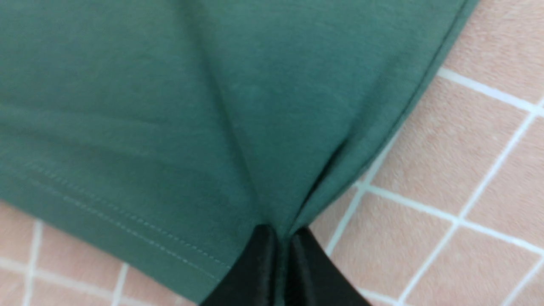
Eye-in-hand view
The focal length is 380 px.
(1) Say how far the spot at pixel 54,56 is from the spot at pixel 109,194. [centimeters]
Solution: Approx. 5.1 centimeters.
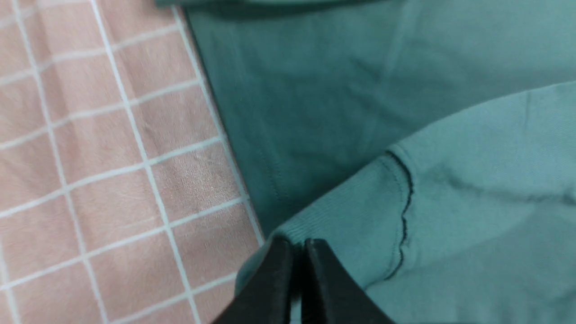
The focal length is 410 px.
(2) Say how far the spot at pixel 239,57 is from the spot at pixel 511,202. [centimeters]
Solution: Approx. 18.4 centimeters.
